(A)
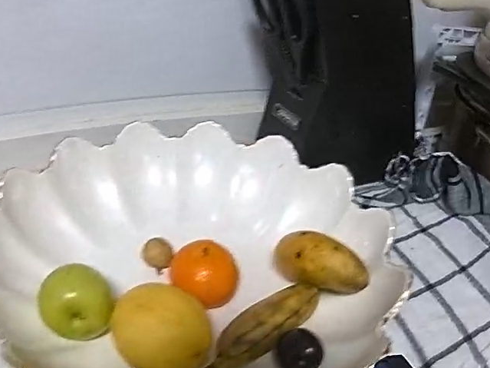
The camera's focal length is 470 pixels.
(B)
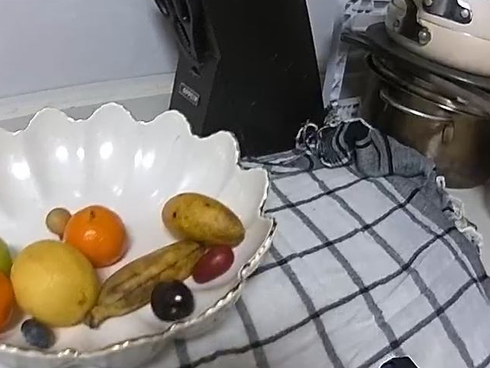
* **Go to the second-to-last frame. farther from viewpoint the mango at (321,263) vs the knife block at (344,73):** knife block
